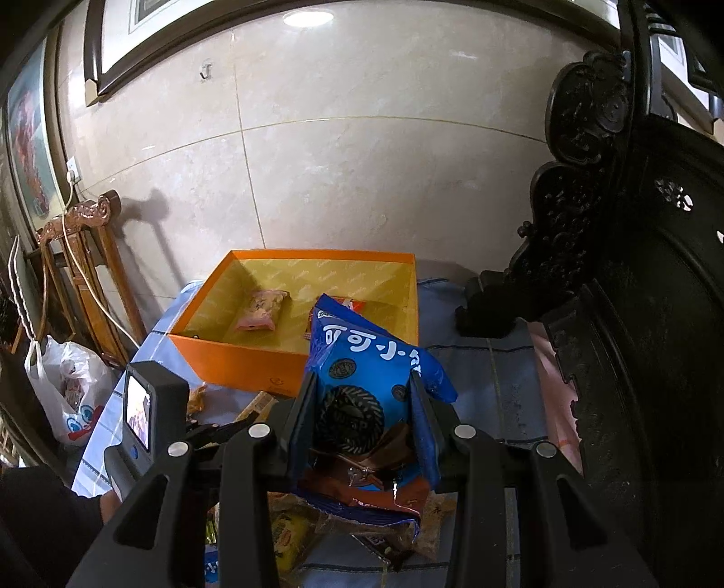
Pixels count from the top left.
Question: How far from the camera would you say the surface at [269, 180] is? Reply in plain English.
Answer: 41.6 cm.

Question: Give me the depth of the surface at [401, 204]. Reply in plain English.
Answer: Its depth is about 41.6 cm.

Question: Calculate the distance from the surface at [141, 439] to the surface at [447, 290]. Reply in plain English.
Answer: About 49.5 cm, straight-line.

